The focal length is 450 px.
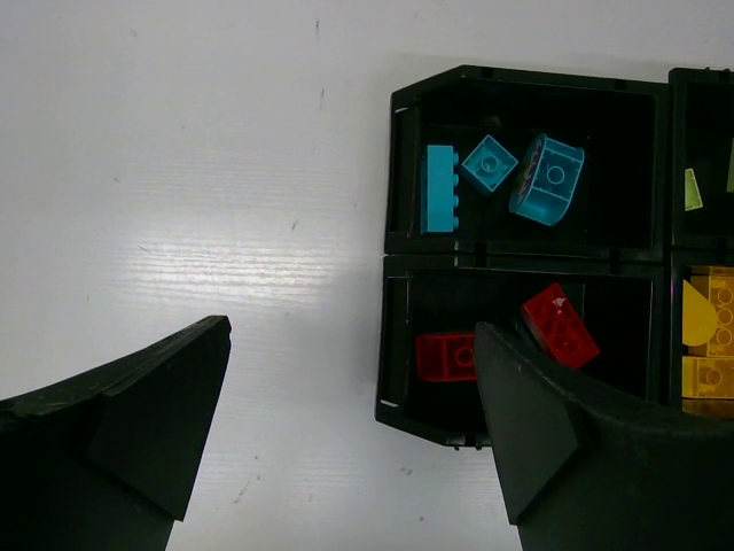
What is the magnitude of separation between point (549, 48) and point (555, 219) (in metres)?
0.153

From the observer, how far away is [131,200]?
345mm

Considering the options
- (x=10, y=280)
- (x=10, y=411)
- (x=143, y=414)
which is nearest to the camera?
(x=10, y=411)

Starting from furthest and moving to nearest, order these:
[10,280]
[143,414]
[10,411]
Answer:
[10,280], [143,414], [10,411]

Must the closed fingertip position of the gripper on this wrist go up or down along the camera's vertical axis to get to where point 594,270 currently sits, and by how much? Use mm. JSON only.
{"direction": "up", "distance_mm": 23}

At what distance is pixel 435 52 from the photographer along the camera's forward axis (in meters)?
0.363

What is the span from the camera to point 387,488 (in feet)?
1.164

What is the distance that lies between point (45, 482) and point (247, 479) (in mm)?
312

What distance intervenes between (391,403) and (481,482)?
11.5 cm

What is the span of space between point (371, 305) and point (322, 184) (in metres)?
0.103

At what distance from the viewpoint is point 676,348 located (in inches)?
11.31

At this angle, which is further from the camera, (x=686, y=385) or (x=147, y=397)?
(x=686, y=385)

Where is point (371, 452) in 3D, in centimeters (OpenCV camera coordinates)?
(0.3, 13.6, 35.4)

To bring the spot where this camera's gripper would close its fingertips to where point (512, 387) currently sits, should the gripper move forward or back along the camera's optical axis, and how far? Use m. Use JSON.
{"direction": "back", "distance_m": 0.040}

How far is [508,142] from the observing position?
0.364 meters

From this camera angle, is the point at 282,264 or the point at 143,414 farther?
the point at 282,264

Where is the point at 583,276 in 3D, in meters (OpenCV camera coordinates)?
(0.142, -0.002, 0.295)

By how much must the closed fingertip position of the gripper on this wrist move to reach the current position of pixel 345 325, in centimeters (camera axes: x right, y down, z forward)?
(-1.1, 1.9, 20.5)

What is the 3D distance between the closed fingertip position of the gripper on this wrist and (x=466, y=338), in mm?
187

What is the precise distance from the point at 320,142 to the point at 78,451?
31.3cm

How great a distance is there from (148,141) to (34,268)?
129mm

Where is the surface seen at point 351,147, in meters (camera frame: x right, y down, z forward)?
(-0.012, -0.105, 0.357)

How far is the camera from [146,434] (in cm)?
9.5

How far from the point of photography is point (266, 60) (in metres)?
0.354

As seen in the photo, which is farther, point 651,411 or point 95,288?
point 95,288

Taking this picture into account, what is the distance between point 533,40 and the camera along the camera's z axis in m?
0.369

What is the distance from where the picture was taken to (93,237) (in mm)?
343
